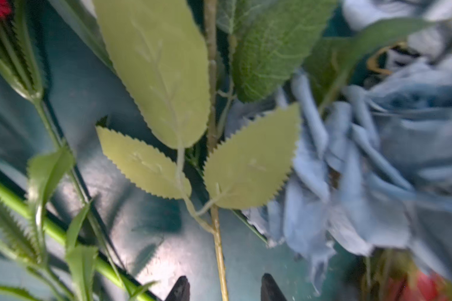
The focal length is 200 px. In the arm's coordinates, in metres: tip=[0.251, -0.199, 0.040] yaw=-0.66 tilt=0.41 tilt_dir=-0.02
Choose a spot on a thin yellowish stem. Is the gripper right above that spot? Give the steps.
Thin yellowish stem: pixel (218, 244)
Where the gripper would land: (211, 245)
Error right in the image ≈ 0.003 m
Error up in the image ≈ 0.001 m
Image right, in the arm's axes = (cos(yaw), sin(yaw)) = (cos(-0.66), sin(-0.66)) = (0.790, -0.613)
Image up, in the arm's axes = (-sin(yaw), cos(yaw)) = (0.613, 0.790)
Move = error right × image right + error up × image up = 0.003 × (0.790, -0.613) + 0.001 × (0.613, 0.790) = (0.003, -0.001) m
New position = tip + move = (0.251, -0.199) + (0.003, -0.001) = (0.254, -0.200) m
Length of the move = √(0.003² + (-0.001)²) = 0.003 m
Lined up (within 0.02 m)? 0.003 < 0.02, so yes
